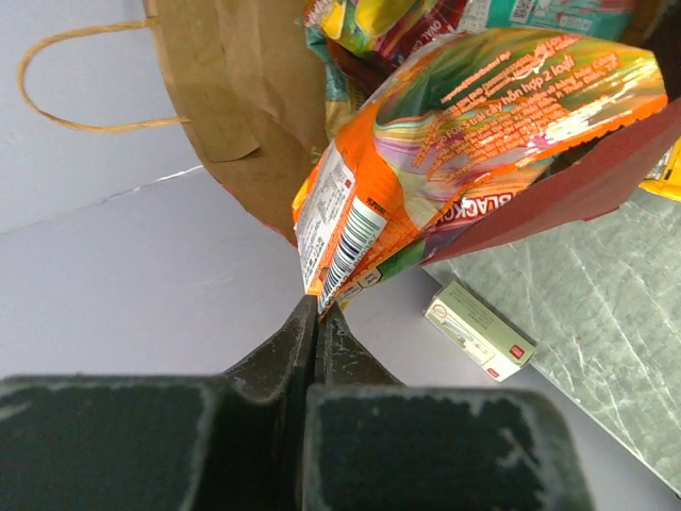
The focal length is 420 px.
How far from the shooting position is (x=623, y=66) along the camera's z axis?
0.292ft

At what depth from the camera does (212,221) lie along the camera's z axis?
0.49 metres

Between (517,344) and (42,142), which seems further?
(517,344)

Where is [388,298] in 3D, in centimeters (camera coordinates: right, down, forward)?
(5.9, 4.8, 49.8)

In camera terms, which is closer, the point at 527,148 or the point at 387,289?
the point at 527,148

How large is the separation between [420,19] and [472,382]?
360 millimetres

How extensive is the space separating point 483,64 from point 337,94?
0.21m

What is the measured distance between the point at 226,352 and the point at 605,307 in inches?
13.89

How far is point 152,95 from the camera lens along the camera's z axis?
16.66 inches

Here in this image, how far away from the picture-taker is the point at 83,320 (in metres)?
0.37

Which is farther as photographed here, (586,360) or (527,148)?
(586,360)

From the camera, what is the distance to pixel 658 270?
335 mm

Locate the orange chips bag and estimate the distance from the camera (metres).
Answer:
(479, 138), 0.106 metres

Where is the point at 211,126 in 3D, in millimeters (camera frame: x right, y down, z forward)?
(-93, -96, 301)

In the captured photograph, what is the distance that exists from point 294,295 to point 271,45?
0.811 ft

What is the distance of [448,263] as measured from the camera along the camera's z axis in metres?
0.47

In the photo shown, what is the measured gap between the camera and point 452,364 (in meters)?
0.46

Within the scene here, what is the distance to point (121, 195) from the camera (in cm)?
47.8
